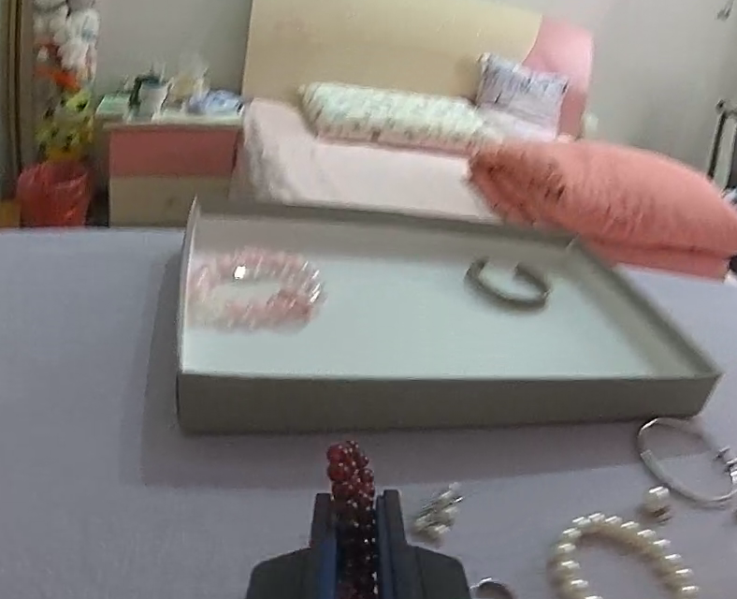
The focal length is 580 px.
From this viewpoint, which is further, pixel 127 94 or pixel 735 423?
pixel 127 94

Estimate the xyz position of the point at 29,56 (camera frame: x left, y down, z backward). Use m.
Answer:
(1.211, -0.926, -1.700)

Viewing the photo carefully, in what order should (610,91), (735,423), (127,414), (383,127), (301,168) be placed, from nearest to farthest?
(127,414)
(735,423)
(301,168)
(383,127)
(610,91)

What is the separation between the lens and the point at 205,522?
0.21m

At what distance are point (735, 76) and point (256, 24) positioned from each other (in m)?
2.58

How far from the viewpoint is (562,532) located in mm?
239

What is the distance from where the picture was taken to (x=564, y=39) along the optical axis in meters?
2.26

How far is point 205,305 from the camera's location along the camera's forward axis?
33.1 cm

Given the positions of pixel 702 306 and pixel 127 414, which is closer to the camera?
pixel 127 414

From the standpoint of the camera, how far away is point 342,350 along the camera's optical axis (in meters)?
0.33

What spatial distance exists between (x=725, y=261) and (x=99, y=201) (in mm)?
2086

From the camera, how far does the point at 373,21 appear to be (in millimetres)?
2048

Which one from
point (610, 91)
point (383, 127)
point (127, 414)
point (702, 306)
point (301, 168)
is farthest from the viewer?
point (610, 91)

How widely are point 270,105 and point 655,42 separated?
6.270 ft

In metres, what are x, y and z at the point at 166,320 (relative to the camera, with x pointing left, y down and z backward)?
(0.119, 0.011, -0.325)

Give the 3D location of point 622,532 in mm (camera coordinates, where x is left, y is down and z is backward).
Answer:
(-122, 107, -237)

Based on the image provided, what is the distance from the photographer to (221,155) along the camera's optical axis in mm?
1873

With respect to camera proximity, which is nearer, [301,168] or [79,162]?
[301,168]

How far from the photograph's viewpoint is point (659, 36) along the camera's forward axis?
2414 millimetres

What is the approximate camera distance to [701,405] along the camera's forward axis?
0.34 m

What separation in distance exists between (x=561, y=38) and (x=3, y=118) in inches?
89.42

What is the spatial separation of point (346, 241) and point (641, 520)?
287 mm

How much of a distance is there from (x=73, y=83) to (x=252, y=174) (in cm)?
81.6
